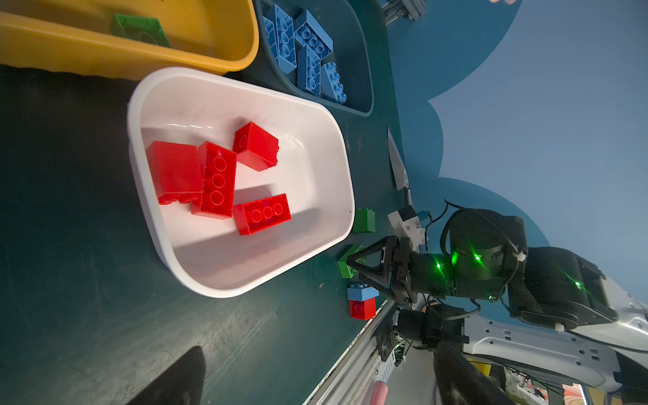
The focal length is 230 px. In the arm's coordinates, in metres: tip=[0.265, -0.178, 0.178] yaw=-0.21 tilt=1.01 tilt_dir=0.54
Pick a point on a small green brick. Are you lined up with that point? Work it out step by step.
Small green brick: at (365, 215)
Spot straight below the gripper: (173, 304)
Offset right in the picture: about 0.301 m
Offset up in the picture: about 0.109 m
Picture right, in the arm's axes = (cos(yaw), sin(yaw)) = (cos(-0.21), sin(-0.21)) = (0.978, -0.208)
Picture up, in the arm's axes = (-sin(yaw), cos(yaw)) = (0.208, 0.978)
Move = offset right * picture right + offset up * picture up = 0.301 * (0.978, -0.208) + 0.109 * (0.208, 0.978) = (0.317, 0.044) m
New position = tip + move = (0.265, -0.178) + (0.317, 0.044) = (0.582, -0.134) m
Length of the move = sqrt(0.317^2 + 0.044^2) = 0.320 m
Lined up (within 0.02 m)? 0.320 >= 0.02, so no
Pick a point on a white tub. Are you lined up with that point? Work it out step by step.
White tub: at (187, 106)
Spot straight below the gripper: (173, 304)
Offset right in the picture: about -0.013 m (measured parallel to the ground, though from here the point appears right of the landing spot)
Offset up in the picture: about 0.158 m
Picture right, in the arm's axes = (cos(yaw), sin(yaw)) = (cos(-0.21), sin(-0.21)) = (0.978, -0.208)
Picture up, in the arm's axes = (-sin(yaw), cos(yaw)) = (0.208, 0.978)
Move = offset right * picture right + offset up * picture up = -0.013 * (0.978, -0.208) + 0.158 * (0.208, 0.978) = (0.020, 0.157) m
New position = tip + move = (0.265, -0.178) + (0.020, 0.157) = (0.285, -0.021) m
Length of the move = sqrt(0.020^2 + 0.157^2) = 0.158 m
Lined up (within 0.02 m)? 0.158 >= 0.02, so no
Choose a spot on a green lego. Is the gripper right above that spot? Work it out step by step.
Green lego: at (140, 28)
Spot straight below the gripper: (173, 304)
Offset right in the picture: about -0.047 m
Offset up in the picture: about 0.204 m
Picture right, in the arm's axes = (cos(yaw), sin(yaw)) = (cos(-0.21), sin(-0.21)) = (0.978, -0.208)
Picture up, in the arm's axes = (-sin(yaw), cos(yaw)) = (0.208, 0.978)
Move = offset right * picture right + offset up * picture up = -0.047 * (0.978, -0.208) + 0.204 * (0.208, 0.978) = (-0.004, 0.209) m
New position = tip + move = (0.265, -0.178) + (-0.004, 0.209) = (0.261, 0.031) m
Length of the move = sqrt((-0.004)^2 + 0.209^2) = 0.209 m
Lined up (within 0.02 m)? 0.209 >= 0.02, so no
